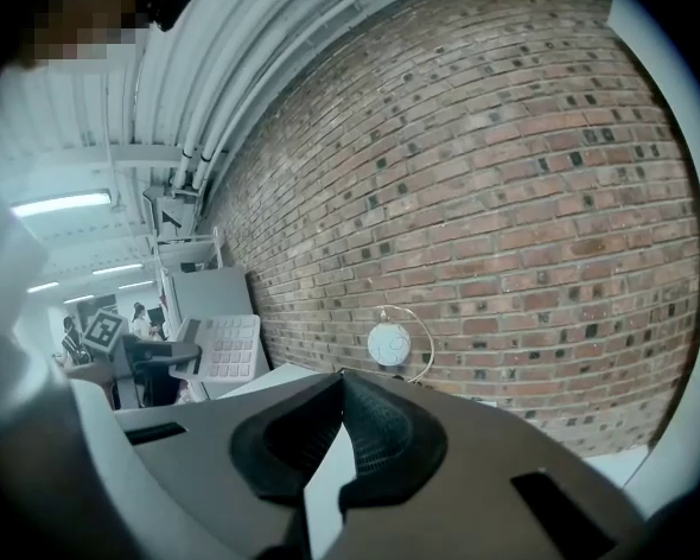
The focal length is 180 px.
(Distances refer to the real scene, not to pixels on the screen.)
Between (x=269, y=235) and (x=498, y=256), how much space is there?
44.09 inches

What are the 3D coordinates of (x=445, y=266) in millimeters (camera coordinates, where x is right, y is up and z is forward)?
(289, 41, 506)

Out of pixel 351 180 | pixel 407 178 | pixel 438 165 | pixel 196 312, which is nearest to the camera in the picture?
pixel 438 165

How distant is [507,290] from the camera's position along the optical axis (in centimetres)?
40.8

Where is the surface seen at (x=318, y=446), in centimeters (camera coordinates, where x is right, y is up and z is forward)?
(-1.6, -8.8, 7.3)

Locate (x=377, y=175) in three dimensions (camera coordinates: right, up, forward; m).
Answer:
(0.099, 0.371, 0.578)

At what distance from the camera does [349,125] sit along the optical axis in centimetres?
59.8

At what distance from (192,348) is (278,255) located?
2.786 ft

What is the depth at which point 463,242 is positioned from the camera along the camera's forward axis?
0.463 m

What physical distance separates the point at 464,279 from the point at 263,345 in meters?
1.470

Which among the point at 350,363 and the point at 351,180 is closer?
the point at 351,180

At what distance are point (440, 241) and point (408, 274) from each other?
0.148 meters

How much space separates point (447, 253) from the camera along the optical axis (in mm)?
495

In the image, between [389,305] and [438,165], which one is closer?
[438,165]

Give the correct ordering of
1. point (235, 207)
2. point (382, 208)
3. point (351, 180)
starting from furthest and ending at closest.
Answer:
1. point (235, 207)
2. point (351, 180)
3. point (382, 208)

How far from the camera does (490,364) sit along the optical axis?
0.450 meters

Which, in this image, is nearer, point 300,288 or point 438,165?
point 438,165

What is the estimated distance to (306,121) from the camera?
0.721 meters

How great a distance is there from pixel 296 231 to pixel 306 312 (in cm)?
42.8

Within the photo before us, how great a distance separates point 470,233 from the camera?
0.447 m

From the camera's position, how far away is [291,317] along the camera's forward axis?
102.8cm

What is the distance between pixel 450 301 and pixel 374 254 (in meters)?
0.304

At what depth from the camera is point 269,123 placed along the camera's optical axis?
2.963 feet
